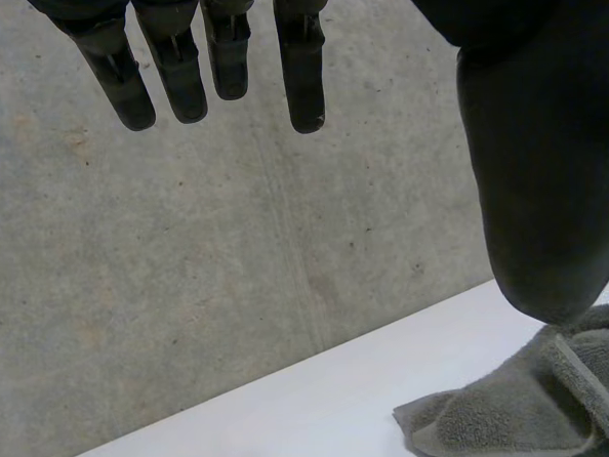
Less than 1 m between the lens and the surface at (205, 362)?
Yes
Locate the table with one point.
(317, 411)
